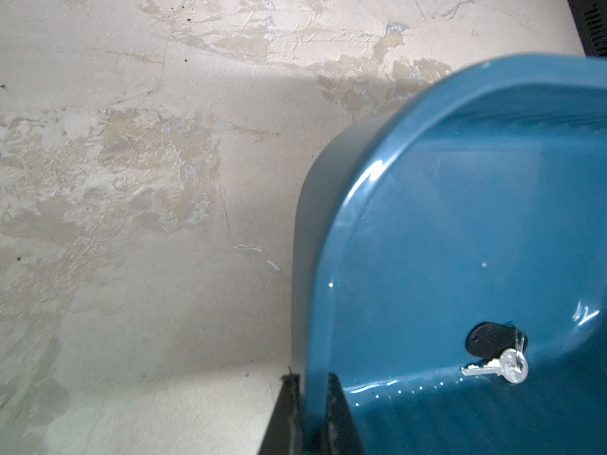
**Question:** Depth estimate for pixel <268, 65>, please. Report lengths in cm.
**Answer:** Around 21.8 cm

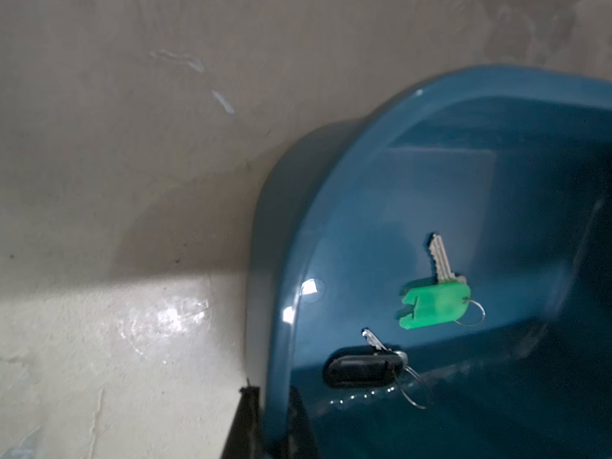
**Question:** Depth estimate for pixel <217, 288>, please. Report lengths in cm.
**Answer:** Around 11.8 cm

